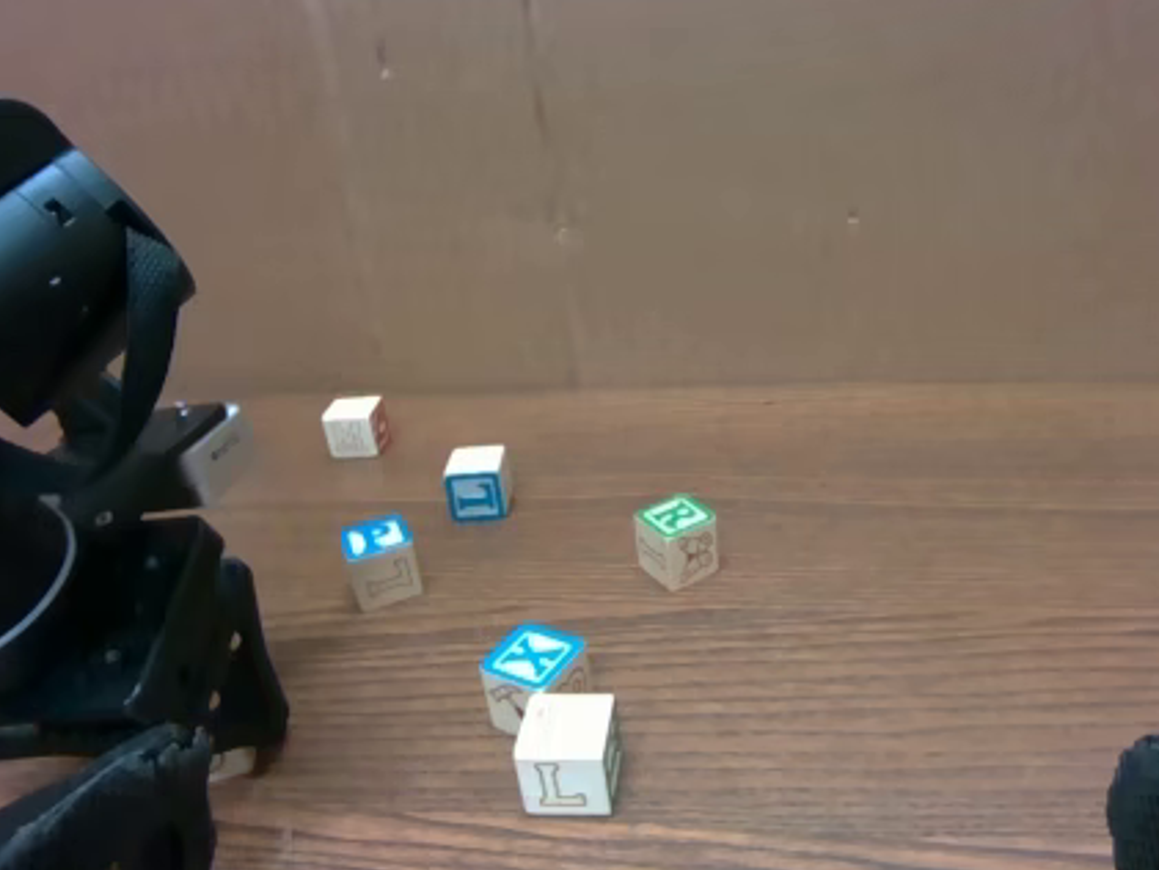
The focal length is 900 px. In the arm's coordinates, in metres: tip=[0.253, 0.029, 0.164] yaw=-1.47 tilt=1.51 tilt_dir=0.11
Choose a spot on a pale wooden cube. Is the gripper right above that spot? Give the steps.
Pale wooden cube: at (568, 741)
Where the gripper would land: below the image
Error right in the image ≈ -0.050 m
Error up in the image ≈ 0.150 m
Image right, in the arm's axes = (cos(yaw), sin(yaw)) = (cos(-1.47), sin(-1.47)) = (0.101, -0.995)
Image up, in the arm's axes = (-sin(yaw), cos(yaw)) = (0.995, 0.101)
Move = error right * image right + error up * image up = -0.050 * (0.101, -0.995) + 0.150 * (0.995, 0.101) = (0.144, 0.065) m
Goal = tip + move = (0.253, 0.029) + (0.144, 0.065) = (0.397, 0.094) m
Length of the move = sqrt(0.144^2 + 0.065^2) = 0.158 m
Lined up (within 0.02 m)? 0.158 >= 0.02, so no
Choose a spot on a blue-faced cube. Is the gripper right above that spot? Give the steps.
Blue-faced cube: at (538, 662)
Where the gripper would land: below the image
Error right in the image ≈ -0.066 m
Error up in the image ≈ 0.189 m
Image right, in the arm's axes = (cos(yaw), sin(yaw)) = (cos(-1.47), sin(-1.47)) = (0.101, -0.995)
Image up, in the arm's axes = (-sin(yaw), cos(yaw)) = (0.995, 0.101)
Move = error right * image right + error up * image up = -0.066 * (0.101, -0.995) + 0.189 * (0.995, 0.101) = (0.181, 0.085) m
Goal = tip + move = (0.253, 0.029) + (0.181, 0.085) = (0.434, 0.114) m
Length of the move = sqrt(0.181^2 + 0.085^2) = 0.200 m
Lined up (within 0.02 m)? 0.200 >= 0.02, so no
